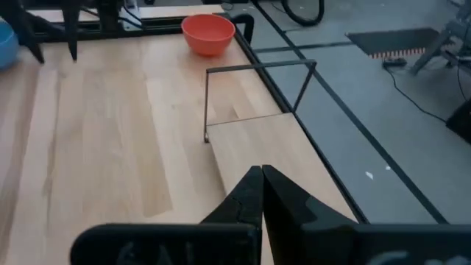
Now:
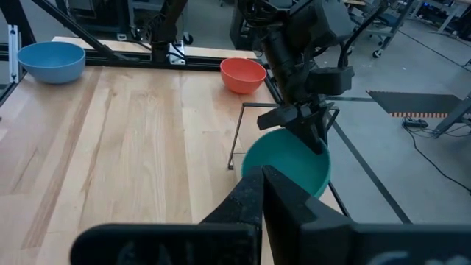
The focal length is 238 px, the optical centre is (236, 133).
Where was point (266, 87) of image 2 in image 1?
[238, 45]
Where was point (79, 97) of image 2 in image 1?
[21, 85]
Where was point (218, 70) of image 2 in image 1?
[181, 31]
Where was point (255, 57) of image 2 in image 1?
[222, 10]
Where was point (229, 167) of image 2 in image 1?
[205, 140]
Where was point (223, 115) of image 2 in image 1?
[193, 83]
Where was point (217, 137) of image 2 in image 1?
[189, 108]
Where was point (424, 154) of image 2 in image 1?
[404, 92]
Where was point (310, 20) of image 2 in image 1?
moved
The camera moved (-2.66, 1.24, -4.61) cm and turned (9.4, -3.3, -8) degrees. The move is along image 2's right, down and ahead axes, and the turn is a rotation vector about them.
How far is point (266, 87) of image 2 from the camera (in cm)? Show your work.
In image 1: (238, 45)
Lens distortion: small
Without the rotation = (238, 45) rotated by (-9.4, 3.3, 8) degrees = (260, 89)
Disparity in x = 260 − 266 = -6 px, too small to triangulate
Depth ≈ 82.8 cm
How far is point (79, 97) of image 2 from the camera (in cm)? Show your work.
In image 1: (21, 85)
Lens distortion: small
Without the rotation = (21, 85) rotated by (-9.4, 3.3, 8) degrees = (55, 100)
Disparity in x = 55 − 79 = -24 px
Pixels from centre = 55 − 236 = -181 px
Depth = (focal length × move right − pixels from centre × move ahead) / disparity = (238 × (-2.66) − (-181) × (-4.61)) / (-24) = (-633.08 − 834.41) / (-24) = -1467.49 / (-24) = 61.1 cm
